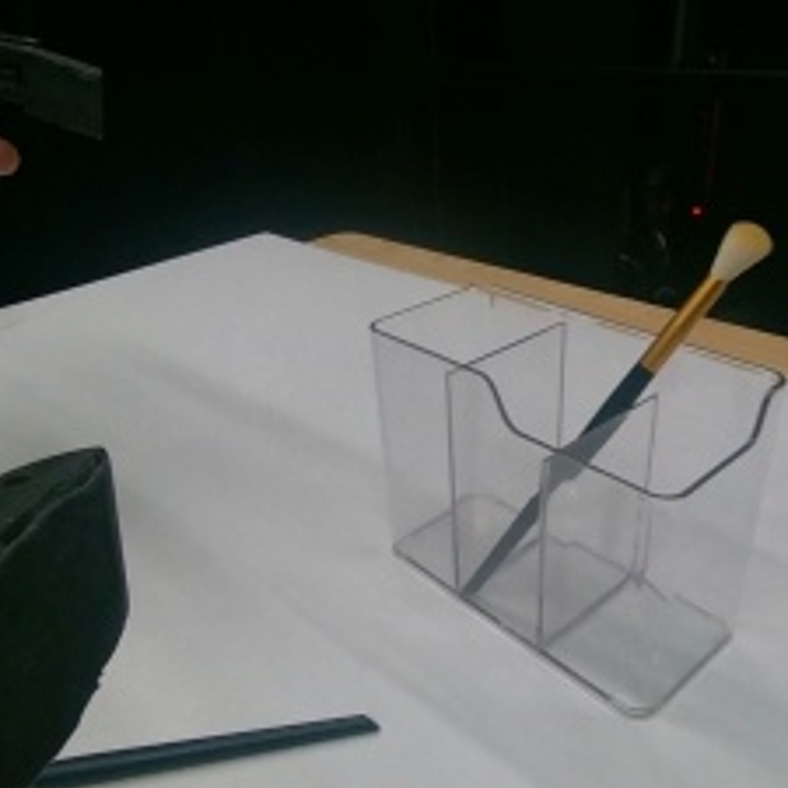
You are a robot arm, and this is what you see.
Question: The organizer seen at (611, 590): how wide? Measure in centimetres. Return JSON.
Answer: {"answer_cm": 13.0}

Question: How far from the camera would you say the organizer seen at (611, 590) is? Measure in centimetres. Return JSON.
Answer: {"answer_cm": 22.4}

